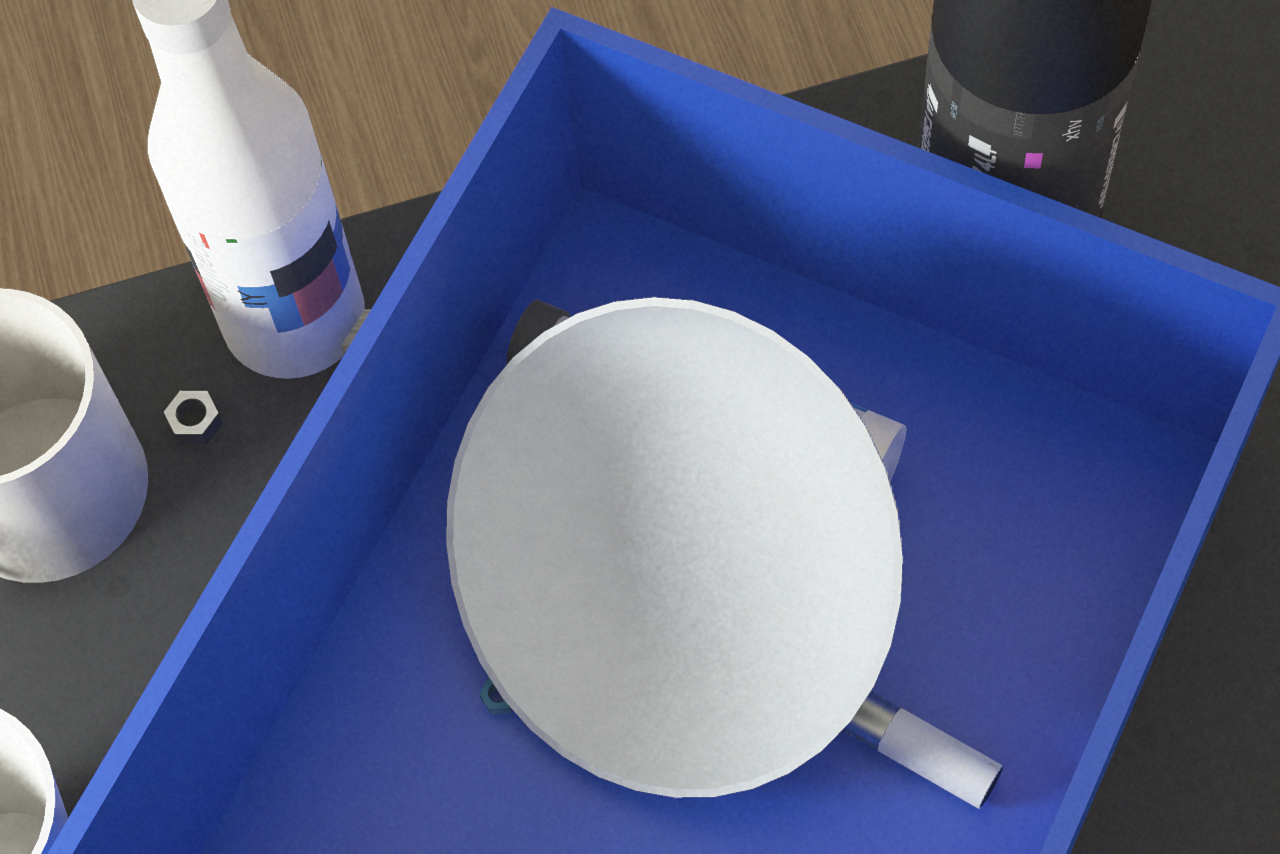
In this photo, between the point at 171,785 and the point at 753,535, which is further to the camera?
the point at 753,535

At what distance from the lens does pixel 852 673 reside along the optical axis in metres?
0.92

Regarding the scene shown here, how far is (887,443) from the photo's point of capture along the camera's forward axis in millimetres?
962

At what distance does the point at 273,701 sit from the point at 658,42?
1.22 metres

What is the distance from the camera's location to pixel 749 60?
2088mm

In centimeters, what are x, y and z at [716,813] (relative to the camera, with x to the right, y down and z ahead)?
(2.9, 14.4, 95.3)

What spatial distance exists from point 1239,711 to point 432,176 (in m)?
1.20

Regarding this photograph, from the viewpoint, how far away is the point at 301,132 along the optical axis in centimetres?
92.3

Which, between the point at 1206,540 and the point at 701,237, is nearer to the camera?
the point at 1206,540

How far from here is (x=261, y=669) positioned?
937mm

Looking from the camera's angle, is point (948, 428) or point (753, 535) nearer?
point (753, 535)

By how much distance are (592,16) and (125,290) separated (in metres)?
1.10

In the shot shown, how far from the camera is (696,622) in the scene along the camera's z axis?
0.97 meters

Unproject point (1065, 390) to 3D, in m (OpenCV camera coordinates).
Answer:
(0.170, -0.015, 1.021)

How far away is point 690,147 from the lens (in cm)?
99.9

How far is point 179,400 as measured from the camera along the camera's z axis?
3.376 ft

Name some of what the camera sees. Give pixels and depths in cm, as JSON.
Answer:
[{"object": "battery", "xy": [925, 749], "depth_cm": 94.1}, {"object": "bottle", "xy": [248, 193], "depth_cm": 91.5}]

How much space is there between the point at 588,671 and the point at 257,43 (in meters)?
1.25
